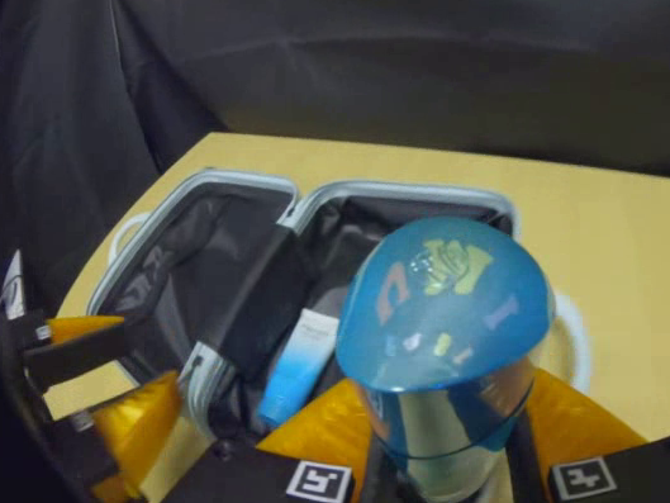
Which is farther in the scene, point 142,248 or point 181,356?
point 142,248

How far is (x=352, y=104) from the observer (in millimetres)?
603

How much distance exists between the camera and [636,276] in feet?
1.05

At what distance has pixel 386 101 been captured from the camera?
1.870 feet

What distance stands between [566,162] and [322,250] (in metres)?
0.38

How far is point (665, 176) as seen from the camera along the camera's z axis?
1.383 feet

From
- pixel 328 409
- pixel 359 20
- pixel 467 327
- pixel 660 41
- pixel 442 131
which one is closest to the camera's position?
pixel 467 327

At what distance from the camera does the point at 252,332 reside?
34.3cm

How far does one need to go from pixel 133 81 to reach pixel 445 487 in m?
0.97

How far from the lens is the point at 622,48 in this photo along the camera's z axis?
0.32m

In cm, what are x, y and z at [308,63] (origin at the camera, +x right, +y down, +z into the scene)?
(-6.0, -33.4, 58.2)

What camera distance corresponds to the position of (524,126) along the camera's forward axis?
1.583 feet

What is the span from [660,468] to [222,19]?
0.80m

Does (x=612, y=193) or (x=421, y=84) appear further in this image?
(x=421, y=84)

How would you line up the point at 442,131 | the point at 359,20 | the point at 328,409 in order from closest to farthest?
the point at 328,409 < the point at 359,20 < the point at 442,131

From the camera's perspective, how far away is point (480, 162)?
514 mm

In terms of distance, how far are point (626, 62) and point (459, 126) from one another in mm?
265

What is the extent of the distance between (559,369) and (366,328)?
296 mm

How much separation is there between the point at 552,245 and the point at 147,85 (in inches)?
35.09

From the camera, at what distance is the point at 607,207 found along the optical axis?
391 millimetres

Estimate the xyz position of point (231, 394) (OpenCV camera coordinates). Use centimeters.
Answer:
(-9.7, 14.0, 32.2)

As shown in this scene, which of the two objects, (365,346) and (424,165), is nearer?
(365,346)

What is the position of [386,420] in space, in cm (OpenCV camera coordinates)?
(0.8, 4.1, 7.9)
